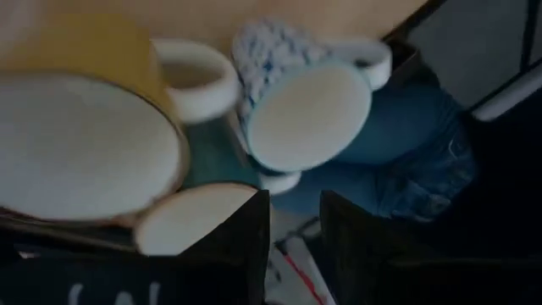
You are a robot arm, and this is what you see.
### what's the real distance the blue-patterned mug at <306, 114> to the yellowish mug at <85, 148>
12.0 centimeters.

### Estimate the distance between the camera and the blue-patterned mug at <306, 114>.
17.3 centimeters.

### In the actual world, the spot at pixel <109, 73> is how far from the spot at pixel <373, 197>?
58.5 centimeters.

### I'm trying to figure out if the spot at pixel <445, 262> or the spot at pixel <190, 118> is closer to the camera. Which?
The spot at pixel <445, 262>.

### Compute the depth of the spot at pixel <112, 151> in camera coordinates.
13.1 centimeters.

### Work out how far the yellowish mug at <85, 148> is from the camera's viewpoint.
12.5 centimeters.

